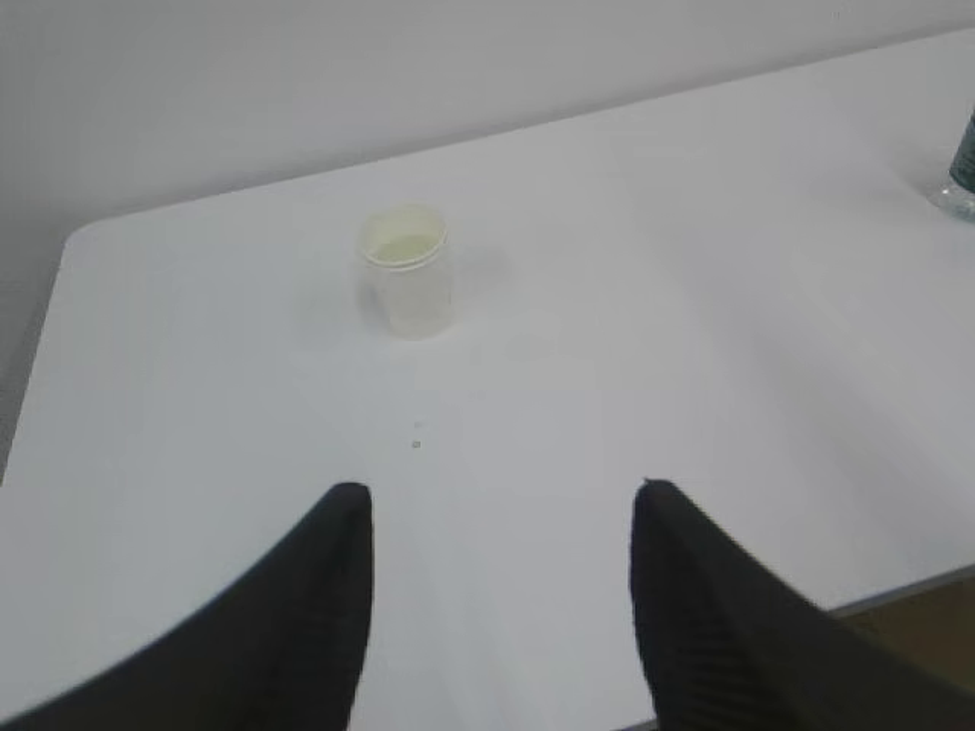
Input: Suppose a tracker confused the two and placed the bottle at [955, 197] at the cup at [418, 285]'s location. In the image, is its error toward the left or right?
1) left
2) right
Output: 1
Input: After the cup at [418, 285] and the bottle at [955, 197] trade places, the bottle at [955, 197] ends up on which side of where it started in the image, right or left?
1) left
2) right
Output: 1
